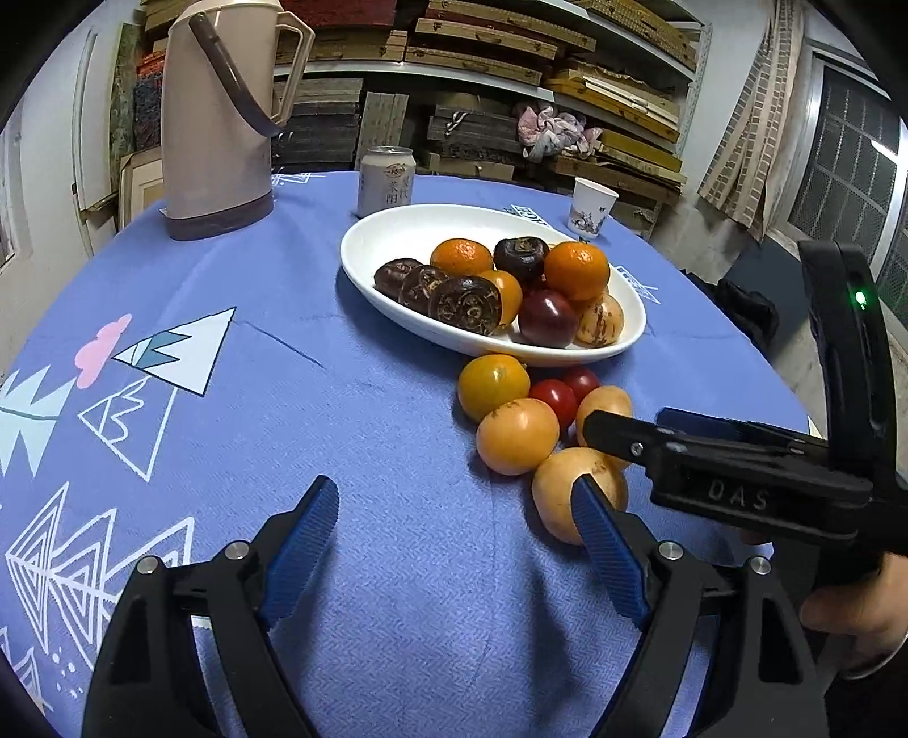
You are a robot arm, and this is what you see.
[INFO] the plain yellow fruit near (518, 434) width estimate: 4 cm
